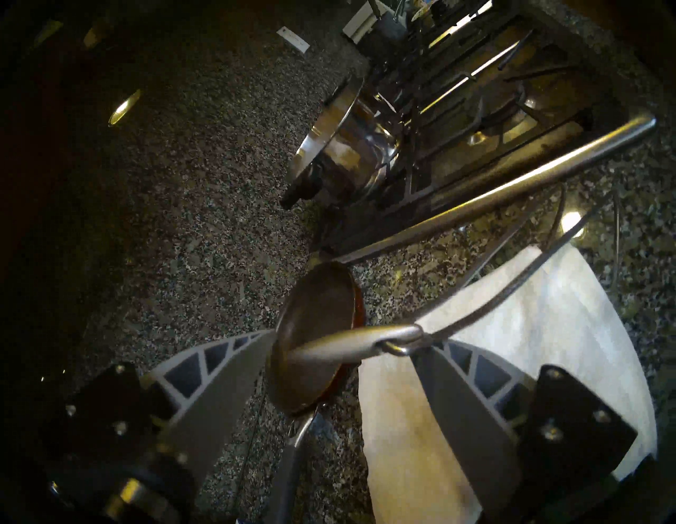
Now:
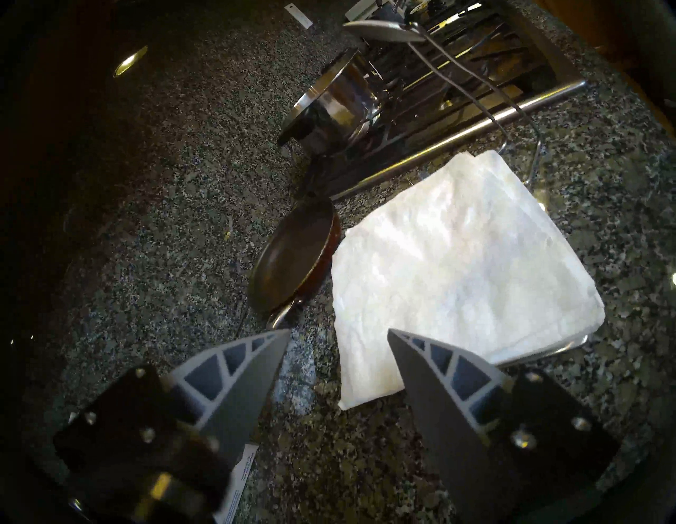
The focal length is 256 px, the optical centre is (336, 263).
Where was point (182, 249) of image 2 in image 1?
[192, 329]
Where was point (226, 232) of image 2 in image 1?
[238, 301]
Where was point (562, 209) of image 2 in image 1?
[652, 330]
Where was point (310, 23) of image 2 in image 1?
[306, 46]
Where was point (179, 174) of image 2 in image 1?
[180, 245]
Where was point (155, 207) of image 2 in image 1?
[157, 287]
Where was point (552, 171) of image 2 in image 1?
[640, 266]
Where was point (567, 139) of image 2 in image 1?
[652, 212]
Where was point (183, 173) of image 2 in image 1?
[184, 243]
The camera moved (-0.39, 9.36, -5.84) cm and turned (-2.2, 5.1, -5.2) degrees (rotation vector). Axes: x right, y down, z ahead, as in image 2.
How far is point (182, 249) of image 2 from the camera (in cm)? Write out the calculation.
Match in image 1: (192, 329)
Lens distortion: too large to triangulate
Estimated depth ≈ 43.1 cm
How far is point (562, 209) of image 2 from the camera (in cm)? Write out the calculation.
Match in image 1: (652, 330)
Lens distortion: too large to triangulate
Estimated depth ≈ 17.5 cm
